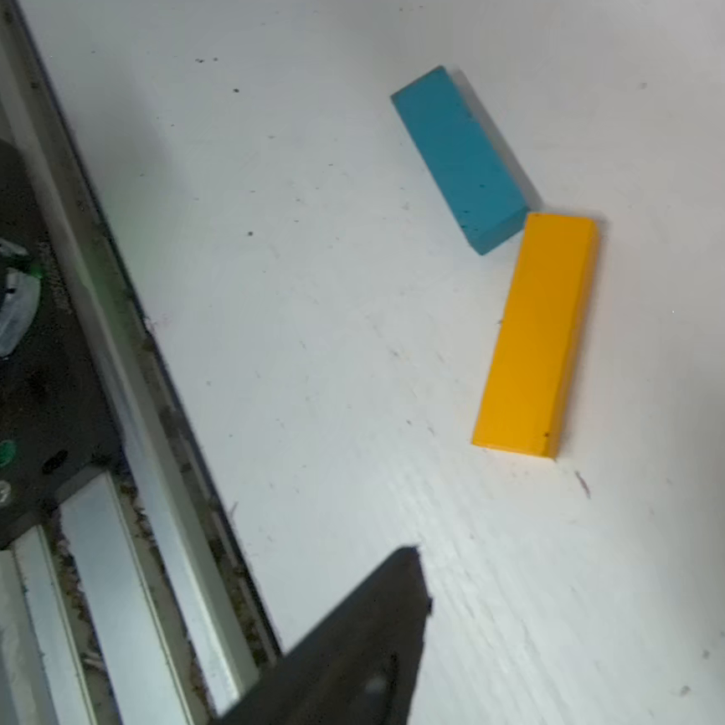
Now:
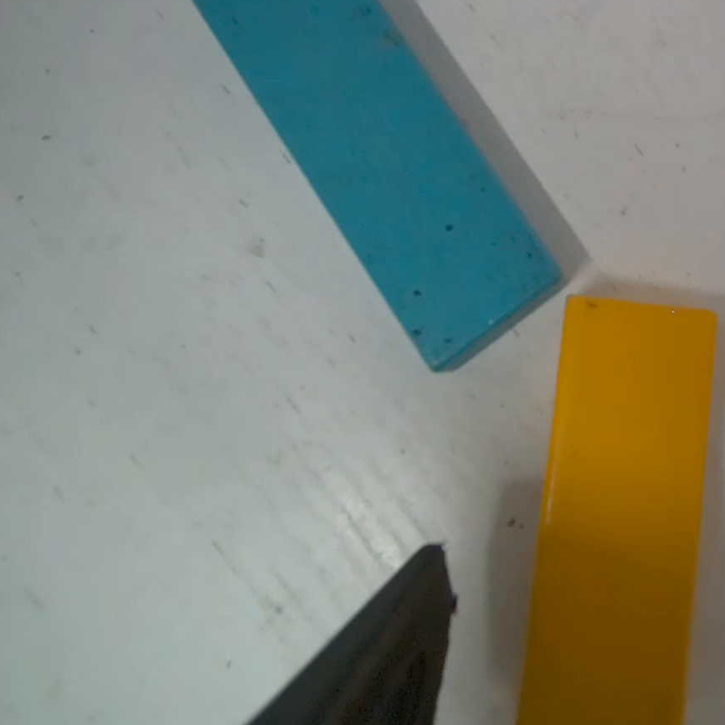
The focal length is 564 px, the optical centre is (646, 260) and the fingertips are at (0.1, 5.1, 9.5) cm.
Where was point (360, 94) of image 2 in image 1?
[453, 136]
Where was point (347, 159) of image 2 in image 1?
[445, 161]
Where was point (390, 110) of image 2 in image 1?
[464, 142]
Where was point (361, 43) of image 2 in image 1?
[456, 118]
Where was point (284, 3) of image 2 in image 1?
[428, 104]
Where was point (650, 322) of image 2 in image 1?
[560, 222]
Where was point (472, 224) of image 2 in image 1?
[492, 185]
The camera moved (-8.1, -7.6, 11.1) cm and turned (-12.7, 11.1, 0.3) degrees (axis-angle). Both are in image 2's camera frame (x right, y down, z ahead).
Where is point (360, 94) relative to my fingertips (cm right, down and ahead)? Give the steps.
Match in image 1: (453, 136)
Lens distortion: small
With the camera's turn undone = (453, 136) rotated by (12.7, -11.1, -0.3) degrees = (296, -23)
Parallax in y = -23 − 94 = -117 px
Pixels from centre = -23 − 260 = -283 px
Depth = (focal length × move down − pixels from centre × move ahead) ÷ parallax = (564 × (-7.6) − (-283) × 11.1) ÷ (-117) = (-4286.4 − (-3141.3)) ÷ (-117) = -1145.1 ÷ (-117) = 9.8 cm
Right of the camera ≈ -5.0 cm
Down from the camera ≈ -2.7 cm
Offset = (right, down, depth) − fingertips = (-5.0, -2.7, 9.8) − (0.1, 5.1, 9.5) = (-5.1, -7.8, 0.3) cm
Between the fingers? no
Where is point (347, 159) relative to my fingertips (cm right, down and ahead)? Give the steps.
Match in image 1: (445, 161)
Lens distortion: small
With the camera's turn undone = (445, 161) rotated by (12.7, -11.1, -0.3) degrees = (289, 8)
Parallax in y = 8 − 159 = -151 px
Pixels from centre = 8 − 260 = -252 px
Depth = (focal length × move down − pixels from centre × move ahead) ÷ parallax = (564 × (-7.6) − (-252) × 11.1) ÷ (-151) = (-4286.4 − (-2797.2)) ÷ (-151) = -1489.2 ÷ (-151) = 9.9 cm
Right of the camera = (x − centre x) × depth ÷ focal length = (347 − 646) × 9.9 ÷ 564 = -5.2 cm
Down from the camera = (y − centre y) × depth ÷ focal length = (159 − 260) × 9.9 ÷ 564 = -1.8 cm
Offset = (right, down, depth) − fingertips = (-5.2, -1.8, 9.9) − (0.1, 5.1, 9.5) = (-5.3, -6.9, 0.4) cm
Between the fingers? no
